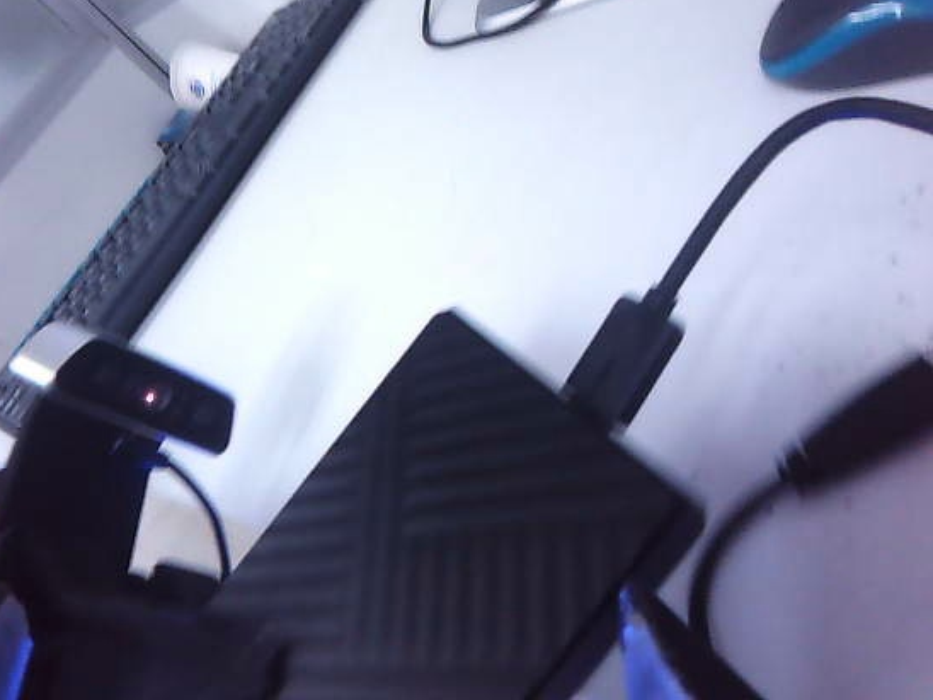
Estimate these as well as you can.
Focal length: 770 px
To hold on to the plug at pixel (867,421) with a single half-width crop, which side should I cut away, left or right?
Left
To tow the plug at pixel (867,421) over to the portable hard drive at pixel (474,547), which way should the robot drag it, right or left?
Left
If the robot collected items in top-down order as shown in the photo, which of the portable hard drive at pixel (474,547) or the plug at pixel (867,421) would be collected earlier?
The plug
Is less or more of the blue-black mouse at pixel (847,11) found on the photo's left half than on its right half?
Less
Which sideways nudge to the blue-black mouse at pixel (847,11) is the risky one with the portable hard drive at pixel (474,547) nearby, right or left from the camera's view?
Left
